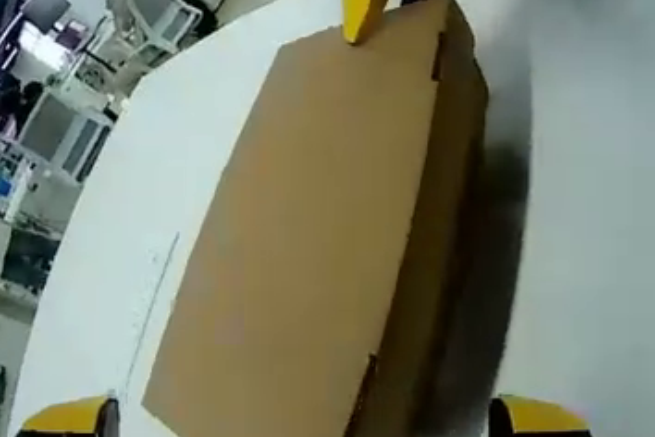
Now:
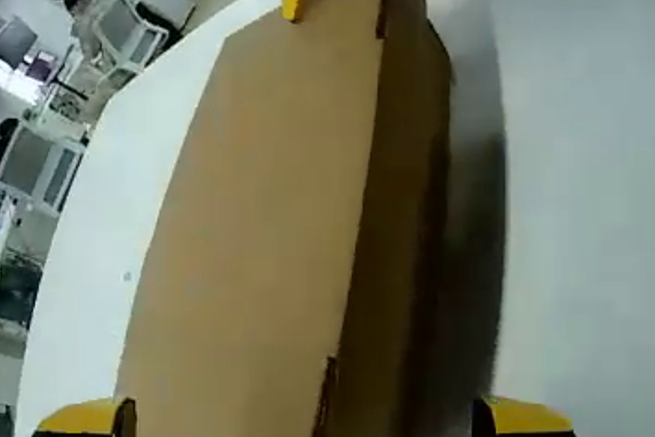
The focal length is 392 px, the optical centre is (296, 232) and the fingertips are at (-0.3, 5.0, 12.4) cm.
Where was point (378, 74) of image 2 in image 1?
[431, 116]
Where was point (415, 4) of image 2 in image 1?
[465, 44]
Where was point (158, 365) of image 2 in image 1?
[202, 351]
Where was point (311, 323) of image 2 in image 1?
[353, 323]
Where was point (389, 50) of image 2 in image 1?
[442, 92]
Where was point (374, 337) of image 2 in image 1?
[407, 335]
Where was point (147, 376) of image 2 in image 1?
[187, 358]
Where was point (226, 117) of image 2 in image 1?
[279, 128]
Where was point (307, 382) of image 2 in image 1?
[345, 373]
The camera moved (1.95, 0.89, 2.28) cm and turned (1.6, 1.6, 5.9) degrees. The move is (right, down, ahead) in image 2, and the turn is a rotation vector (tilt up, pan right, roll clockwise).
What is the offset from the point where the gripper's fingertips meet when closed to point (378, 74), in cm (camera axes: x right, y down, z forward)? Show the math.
Same point in image 1: (431, 116)
Lens distortion: significant, but it mostly cancels in the depth
Without the rotation = (431, 116) rotated by (-1.6, -1.6, -5.9) degrees = (406, 116)
Shift in y = 116 - 74 = 42 px
Pixels from centre = 116 - 232 = -116 px
Depth = (focal length · move down - pixels from centre · move ahead) / shift = (392 · 0.89 - (-116) · 2.28) / 42 = (348.88 - (-264.48)) / 42 = 613.36 / 42 = 14.6 cm
Right of the camera ≈ 3.3 cm
Down from the camera ≈ -6.3 cm
From the fingertips = (right, down, depth) - fingertips = (3.3, -6.3, 14.6) - (-0.3, 5.0, 12.4) = (3.6, -11.3, 2.2) cm
If I closed now, would that point be between the fingertips? no
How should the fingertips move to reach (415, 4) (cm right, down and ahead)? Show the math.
Same point in image 1: (465, 44)
Lens distortion: significant, but it mostly cancels in the depth
Without the rotation = (465, 44) rotated by (-1.6, -1.6, -5.9) degrees = (431, 44)
Shift in y = 44 - 4 = 40 px
Pixels from centre = 44 - 232 = -188 px
Depth = (focal length · move down - pixels from centre · move ahead) / shift = (392 · 0.89 - (-188) · 2.28) / 40 = (348.88 - (-428.64)) / 40 = 777.52 / 40 = 19.4 cm
Right of the camera ≈ 7.0 cm
Down from the camera ≈ -13.4 cm
From the fingertips = (right, down, depth) - fingertips = (7.0, -13.4, 19.4) - (-0.3, 5.0, 12.4) = (7.3, -18.4, 7.0) cm
If I closed now, would that point be between the fingertips? no
